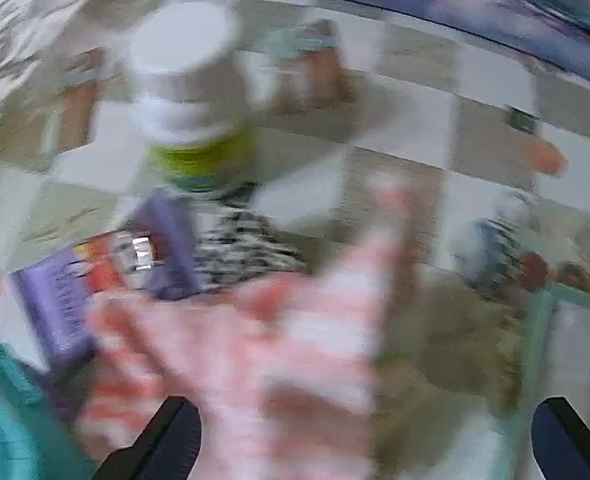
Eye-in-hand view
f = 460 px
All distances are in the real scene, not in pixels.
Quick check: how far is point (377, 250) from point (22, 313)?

21.3 centimetres

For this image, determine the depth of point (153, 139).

21.0 centimetres

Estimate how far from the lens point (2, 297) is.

23.2 centimetres

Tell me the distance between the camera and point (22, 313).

22.9 centimetres

